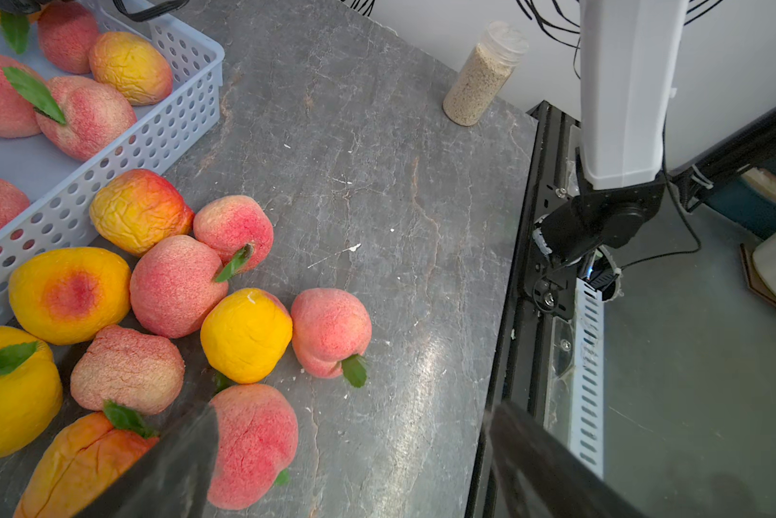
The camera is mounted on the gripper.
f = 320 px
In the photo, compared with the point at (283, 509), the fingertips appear higher.
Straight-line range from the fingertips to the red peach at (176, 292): 7.4 inches.
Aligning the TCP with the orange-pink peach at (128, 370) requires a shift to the left.
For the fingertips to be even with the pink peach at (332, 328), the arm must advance 5.1 inches.
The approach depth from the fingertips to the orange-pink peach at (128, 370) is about 3.5 inches.
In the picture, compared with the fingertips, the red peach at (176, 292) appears higher.
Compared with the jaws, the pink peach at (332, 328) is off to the left.
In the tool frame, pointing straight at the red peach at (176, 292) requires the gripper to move down.
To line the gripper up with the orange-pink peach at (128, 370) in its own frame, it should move 5.9 inches to the left and 3.3 inches down.
